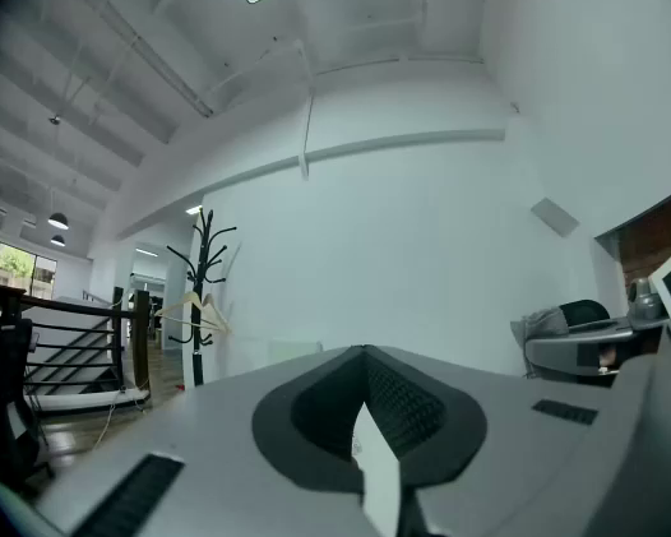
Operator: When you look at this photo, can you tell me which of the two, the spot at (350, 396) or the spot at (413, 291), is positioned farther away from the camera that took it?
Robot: The spot at (413, 291).
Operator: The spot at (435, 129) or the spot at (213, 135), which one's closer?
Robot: The spot at (435, 129).
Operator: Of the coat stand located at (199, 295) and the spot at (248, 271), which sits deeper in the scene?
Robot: The spot at (248, 271).
